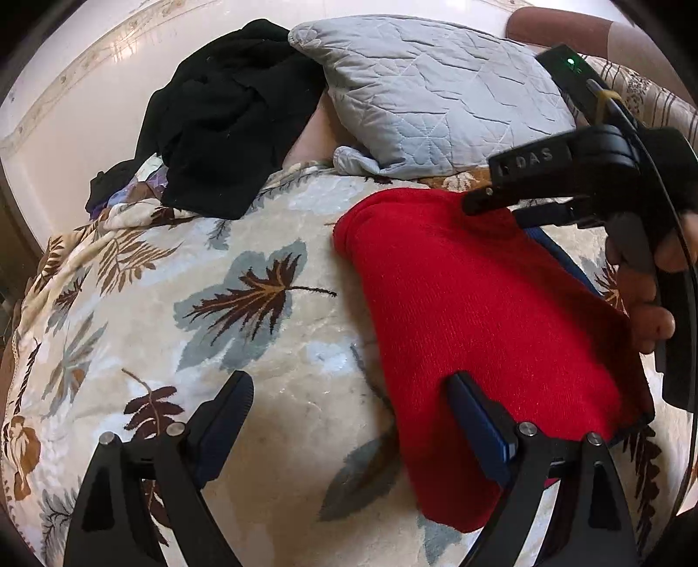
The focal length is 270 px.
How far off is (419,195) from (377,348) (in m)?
0.132

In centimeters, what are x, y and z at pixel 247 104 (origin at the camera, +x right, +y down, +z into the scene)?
(-16.1, -31.4, 32.0)

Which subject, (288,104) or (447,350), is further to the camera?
(288,104)

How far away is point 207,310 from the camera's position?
8.73 inches

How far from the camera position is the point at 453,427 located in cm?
10.3

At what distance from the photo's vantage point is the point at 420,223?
0.187m

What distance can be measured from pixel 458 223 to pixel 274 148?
334 mm

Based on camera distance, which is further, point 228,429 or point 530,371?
point 530,371

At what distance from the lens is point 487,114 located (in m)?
0.302

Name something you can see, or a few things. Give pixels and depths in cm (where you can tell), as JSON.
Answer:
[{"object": "leaf-patterned blanket", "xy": [227, 305], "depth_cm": 22.4}, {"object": "grey quilted pillow", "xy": [432, 92], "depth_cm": 28.9}, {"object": "small red garment", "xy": [471, 314], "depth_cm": 13.1}, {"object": "pale floor", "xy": [79, 70]}]

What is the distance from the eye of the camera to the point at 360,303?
0.705 ft

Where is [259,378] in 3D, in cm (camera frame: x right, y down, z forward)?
(-6.2, 5.5, 17.5)

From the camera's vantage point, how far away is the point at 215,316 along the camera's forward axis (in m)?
0.216

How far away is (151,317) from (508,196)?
1.044 ft

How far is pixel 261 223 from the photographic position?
0.303m

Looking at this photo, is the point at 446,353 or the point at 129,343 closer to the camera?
the point at 446,353

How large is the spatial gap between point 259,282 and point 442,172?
0.281 metres

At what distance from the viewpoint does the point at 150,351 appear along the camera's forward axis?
190 millimetres
